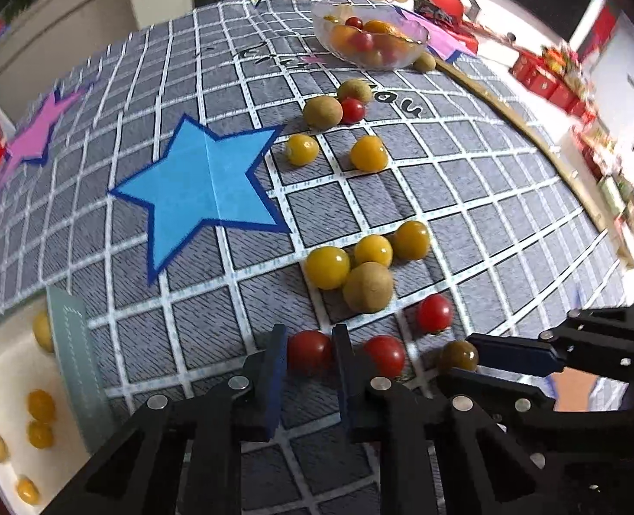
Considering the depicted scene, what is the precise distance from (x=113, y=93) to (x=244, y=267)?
0.275 meters

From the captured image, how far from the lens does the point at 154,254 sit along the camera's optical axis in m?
0.135

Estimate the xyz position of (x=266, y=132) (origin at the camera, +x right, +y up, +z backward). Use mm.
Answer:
(-35, 89, -173)

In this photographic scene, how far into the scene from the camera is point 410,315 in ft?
0.449

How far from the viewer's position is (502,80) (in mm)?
259

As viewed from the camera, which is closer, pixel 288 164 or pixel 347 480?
pixel 347 480

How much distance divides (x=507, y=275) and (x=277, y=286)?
154mm

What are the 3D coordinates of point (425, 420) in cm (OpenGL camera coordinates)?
(3.3, -4.8, -6.3)

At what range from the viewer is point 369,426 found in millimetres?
64

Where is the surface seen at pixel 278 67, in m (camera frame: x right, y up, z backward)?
(-0.035, 0.180, -0.204)

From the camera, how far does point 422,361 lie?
0.420ft

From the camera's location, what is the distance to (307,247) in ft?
0.474

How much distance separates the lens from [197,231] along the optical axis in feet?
0.467

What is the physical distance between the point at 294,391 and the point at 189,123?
20.0 cm

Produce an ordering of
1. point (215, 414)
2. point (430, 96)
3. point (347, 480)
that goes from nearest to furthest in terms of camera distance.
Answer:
point (215, 414) < point (347, 480) < point (430, 96)

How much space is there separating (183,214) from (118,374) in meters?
0.103

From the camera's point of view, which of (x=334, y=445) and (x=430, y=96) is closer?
(x=334, y=445)

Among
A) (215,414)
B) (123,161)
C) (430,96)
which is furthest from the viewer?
(430,96)

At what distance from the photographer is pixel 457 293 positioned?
0.143 m

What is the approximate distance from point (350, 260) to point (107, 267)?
0.148 meters

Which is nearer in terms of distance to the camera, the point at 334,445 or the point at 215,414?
the point at 215,414

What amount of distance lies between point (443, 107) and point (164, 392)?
0.309 metres

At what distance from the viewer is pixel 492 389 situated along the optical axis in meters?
0.086
